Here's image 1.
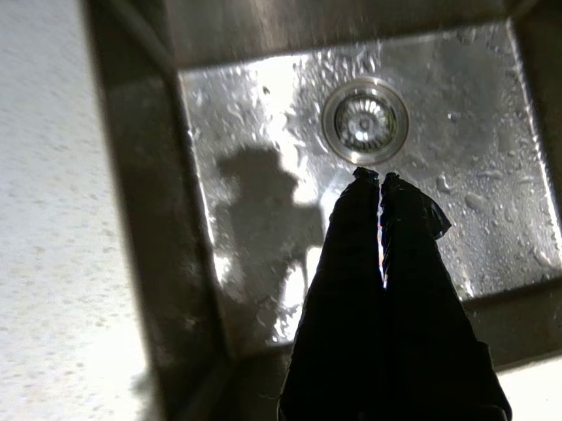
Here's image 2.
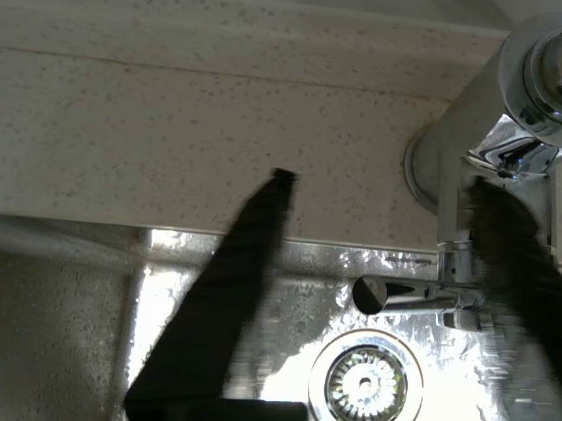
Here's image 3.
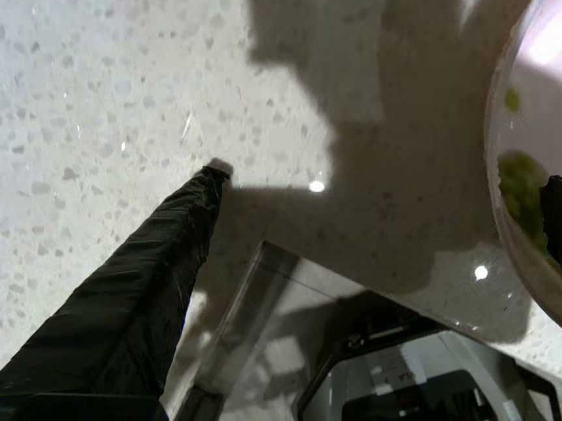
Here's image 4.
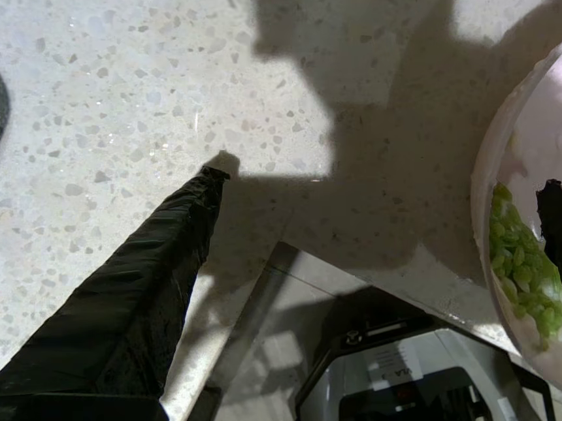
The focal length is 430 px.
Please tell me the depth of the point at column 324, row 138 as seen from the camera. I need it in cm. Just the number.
16.7

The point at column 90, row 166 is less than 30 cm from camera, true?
yes

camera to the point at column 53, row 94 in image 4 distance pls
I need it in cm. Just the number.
17.5

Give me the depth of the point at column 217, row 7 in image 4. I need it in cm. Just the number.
16.3

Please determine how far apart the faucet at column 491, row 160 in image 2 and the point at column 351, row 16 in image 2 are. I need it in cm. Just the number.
11.1

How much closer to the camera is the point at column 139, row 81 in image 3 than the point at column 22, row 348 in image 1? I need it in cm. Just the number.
18.1

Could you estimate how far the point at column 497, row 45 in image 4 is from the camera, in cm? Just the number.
15.4

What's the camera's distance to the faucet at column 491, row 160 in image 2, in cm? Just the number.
14.9

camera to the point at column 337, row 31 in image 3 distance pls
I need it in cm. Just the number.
14.7

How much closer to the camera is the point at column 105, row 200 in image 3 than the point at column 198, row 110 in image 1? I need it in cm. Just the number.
40.7

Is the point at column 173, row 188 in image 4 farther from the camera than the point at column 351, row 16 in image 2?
no

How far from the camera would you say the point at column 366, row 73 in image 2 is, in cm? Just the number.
23.7

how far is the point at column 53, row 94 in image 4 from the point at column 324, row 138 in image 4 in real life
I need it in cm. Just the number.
10.4

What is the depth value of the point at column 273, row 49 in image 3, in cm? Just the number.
15.2

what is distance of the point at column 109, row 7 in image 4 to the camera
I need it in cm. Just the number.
16.7

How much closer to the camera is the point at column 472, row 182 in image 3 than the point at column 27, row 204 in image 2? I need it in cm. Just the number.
10.0

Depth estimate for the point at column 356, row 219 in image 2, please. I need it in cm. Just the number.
24.4

